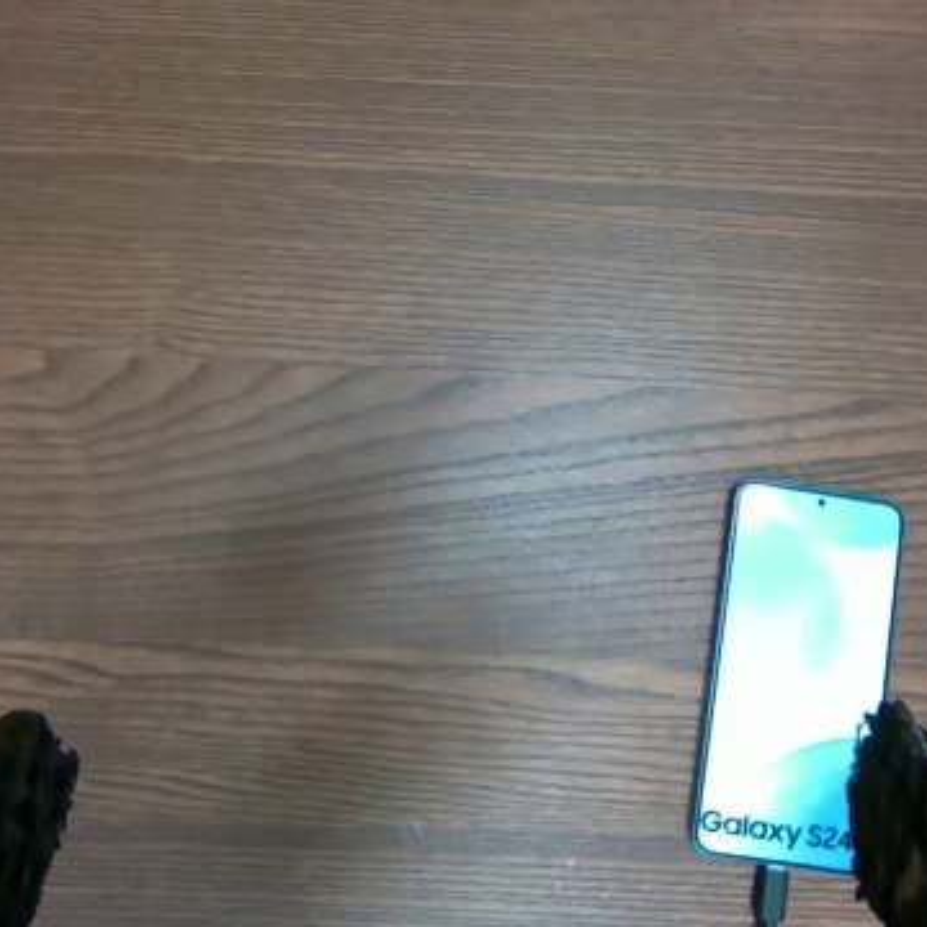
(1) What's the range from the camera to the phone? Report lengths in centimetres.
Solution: approx. 36.0 cm
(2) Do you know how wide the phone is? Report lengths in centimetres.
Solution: approx. 7.5 cm
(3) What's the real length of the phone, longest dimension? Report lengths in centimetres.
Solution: approx. 15.6 cm
